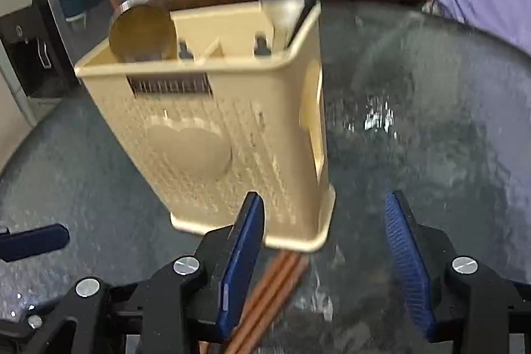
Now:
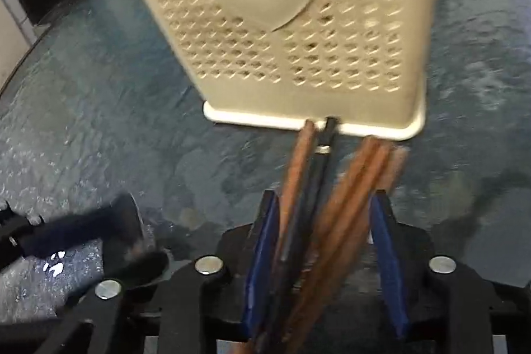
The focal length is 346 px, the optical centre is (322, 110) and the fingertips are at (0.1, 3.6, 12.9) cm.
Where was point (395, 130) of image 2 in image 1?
[304, 243]
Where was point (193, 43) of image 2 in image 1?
[158, 180]
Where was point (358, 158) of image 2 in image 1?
[272, 267]
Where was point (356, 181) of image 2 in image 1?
[267, 286]
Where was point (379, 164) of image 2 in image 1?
[287, 270]
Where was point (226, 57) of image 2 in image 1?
[181, 191]
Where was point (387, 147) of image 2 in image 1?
[295, 257]
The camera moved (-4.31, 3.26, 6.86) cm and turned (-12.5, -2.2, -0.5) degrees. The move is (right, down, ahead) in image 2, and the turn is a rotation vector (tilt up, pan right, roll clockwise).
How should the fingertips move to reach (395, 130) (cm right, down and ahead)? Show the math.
Same point in image 1: (304, 243)
Lens distortion: small
With the camera's turn undone = (304, 243) rotated by (12.5, 2.2, 0.5) degrees = (317, 162)
Shift in x = 317 − 395 = -78 px
Pixels from centre = 317 − 322 = -5 px
Depth = (focal length × move right − pixels from centre × move ahead) / shift = (346 × (-4.31) − (-5) × 6.86) / (-78) = (-1491.26 − (-34.3)) / (-78) = -1456.96 / (-78) = 18.7 cm
Right of the camera = (x − centre x) × depth / focal length = (395 − 322) × 18.7 / 346 = 3.9 cm
Down from the camera = (y − centre y) × depth / focal length = (130 − 110) × 18.7 / 346 = 1.1 cm
From the fingertips = (right, down, depth) − fingertips = (3.9, 1.1, 18.7) − (0.1, 3.6, 12.9) = (3.8, -2.5, 5.8) cm
Would the fingertips close on that exact spot? no
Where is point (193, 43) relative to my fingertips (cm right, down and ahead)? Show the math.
Same point in image 1: (158, 180)
Lens distortion: too large to triangulate
Depth ≈ 16.4 cm
Right of the camera ≈ -6.5 cm
Down from the camera ≈ -3.4 cm
From the fingertips = (right, down, depth) − fingertips = (-6.5, -3.4, 16.4) − (0.1, 3.6, 12.9) = (-6.6, -7.0, 3.5) cm
Would the fingertips close on that exact spot? no
